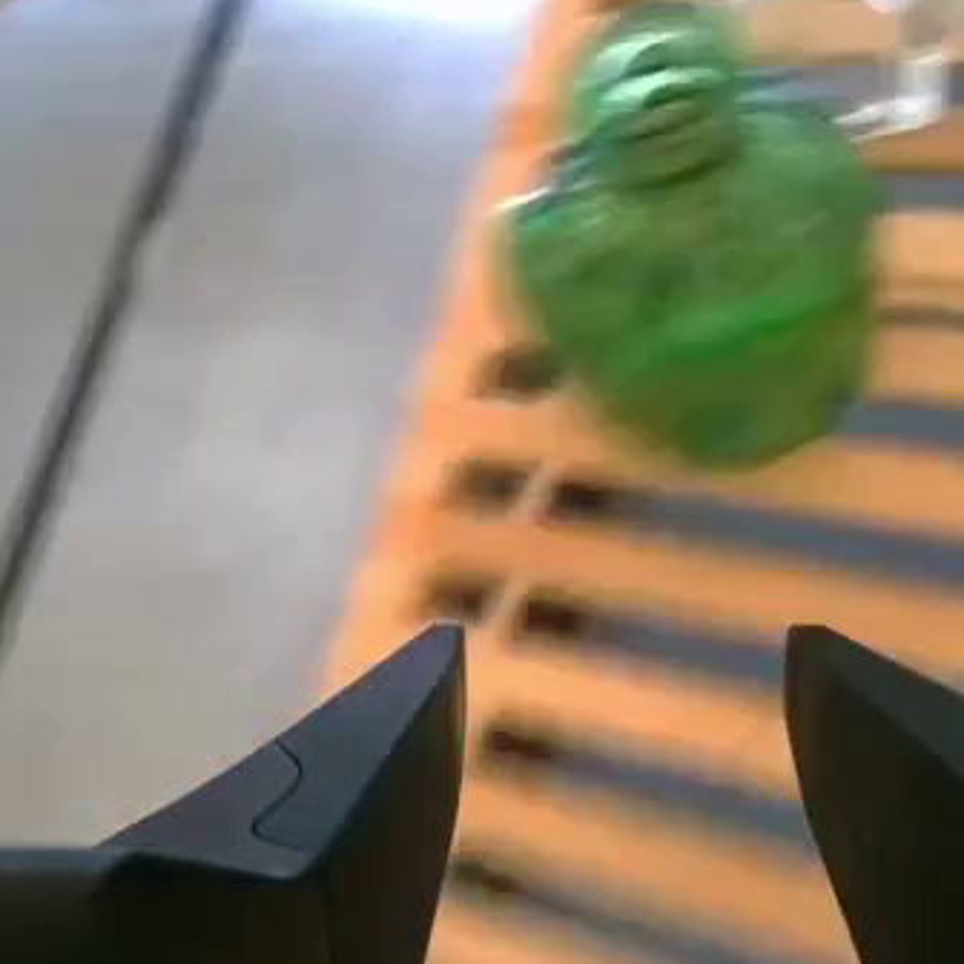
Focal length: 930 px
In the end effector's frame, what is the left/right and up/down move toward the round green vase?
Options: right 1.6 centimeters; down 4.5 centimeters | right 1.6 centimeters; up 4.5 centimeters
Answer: right 1.6 centimeters; up 4.5 centimeters
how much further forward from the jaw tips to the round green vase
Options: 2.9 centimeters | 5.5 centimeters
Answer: 5.5 centimeters
